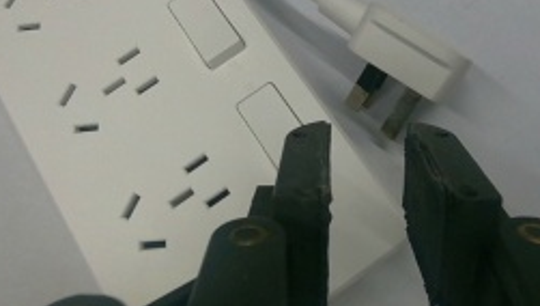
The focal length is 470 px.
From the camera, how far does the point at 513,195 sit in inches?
5.86

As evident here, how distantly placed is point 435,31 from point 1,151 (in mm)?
170

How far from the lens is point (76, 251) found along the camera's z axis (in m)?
0.18

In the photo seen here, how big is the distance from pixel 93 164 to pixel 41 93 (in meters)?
0.03

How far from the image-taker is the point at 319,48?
0.568 feet

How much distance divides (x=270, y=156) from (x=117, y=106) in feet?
0.17

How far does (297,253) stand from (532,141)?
116 millimetres

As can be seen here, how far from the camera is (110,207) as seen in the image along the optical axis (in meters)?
0.15

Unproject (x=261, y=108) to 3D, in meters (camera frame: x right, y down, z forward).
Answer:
(-0.002, -0.014, 0.146)

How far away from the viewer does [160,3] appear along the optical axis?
0.16 metres

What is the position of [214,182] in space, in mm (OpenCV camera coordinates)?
(-16, 9, 145)

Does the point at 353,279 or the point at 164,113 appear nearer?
the point at 353,279

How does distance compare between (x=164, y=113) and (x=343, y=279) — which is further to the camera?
(x=164, y=113)

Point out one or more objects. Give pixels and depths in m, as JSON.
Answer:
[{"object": "strip", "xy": [33, 91], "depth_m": 0.164}, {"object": "white plug", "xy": [407, 59], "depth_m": 0.132}]

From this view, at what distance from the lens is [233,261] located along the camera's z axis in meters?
0.07

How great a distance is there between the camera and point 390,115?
0.505ft

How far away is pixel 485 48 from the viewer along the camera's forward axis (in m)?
0.16

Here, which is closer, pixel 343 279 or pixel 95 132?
pixel 343 279
